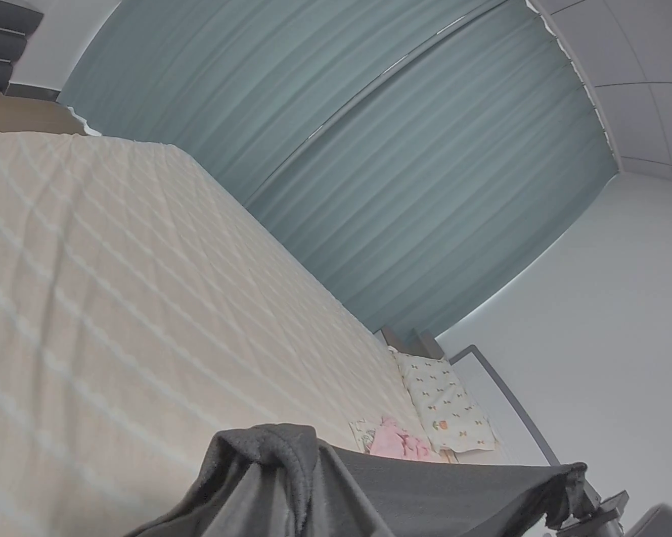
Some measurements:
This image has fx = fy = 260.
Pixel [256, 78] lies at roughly 1.33 meters from the camera.
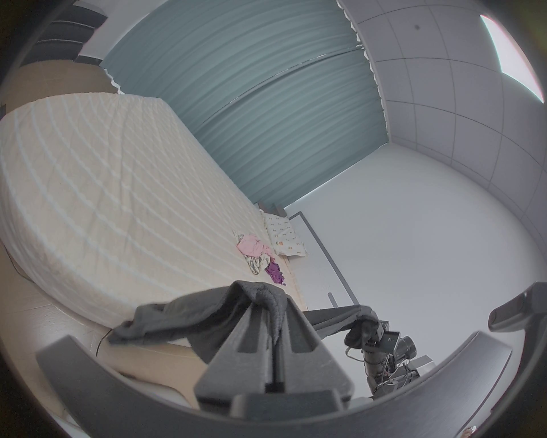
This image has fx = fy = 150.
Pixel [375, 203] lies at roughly 1.54 meters from the camera.
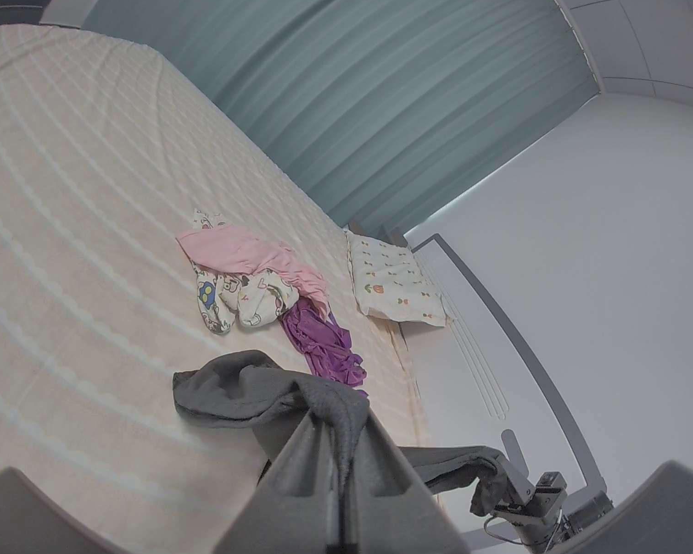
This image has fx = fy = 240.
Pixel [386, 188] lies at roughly 1.65 meters from the camera.
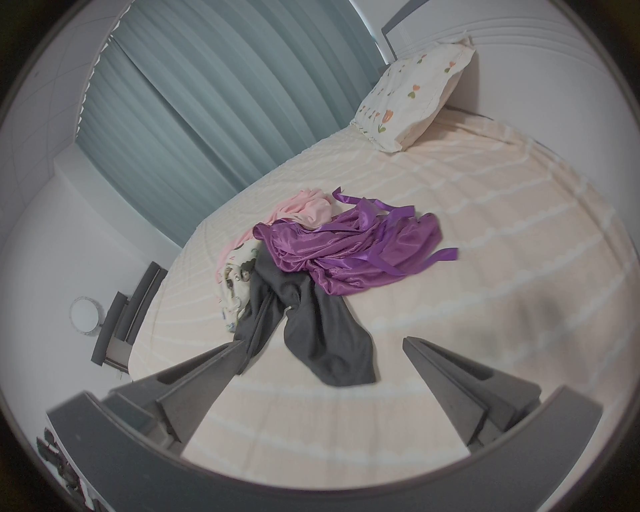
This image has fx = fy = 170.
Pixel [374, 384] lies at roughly 0.16 meters from the camera.
